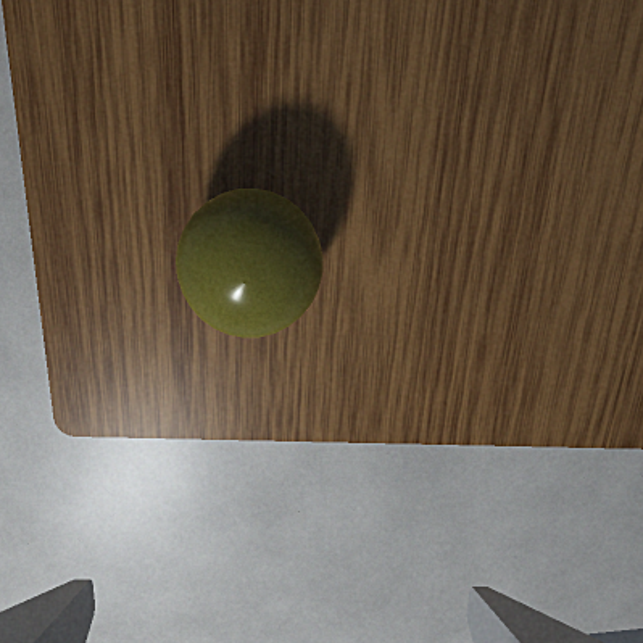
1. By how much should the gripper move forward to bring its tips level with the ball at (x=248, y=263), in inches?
5.6 inches
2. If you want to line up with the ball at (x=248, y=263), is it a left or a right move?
Left
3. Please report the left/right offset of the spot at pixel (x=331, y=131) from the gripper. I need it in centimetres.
2.1 centimetres to the right
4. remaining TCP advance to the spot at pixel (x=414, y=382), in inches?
8.3 inches
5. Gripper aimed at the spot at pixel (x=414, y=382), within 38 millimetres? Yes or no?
No
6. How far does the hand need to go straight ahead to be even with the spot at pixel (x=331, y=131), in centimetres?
20.4 centimetres
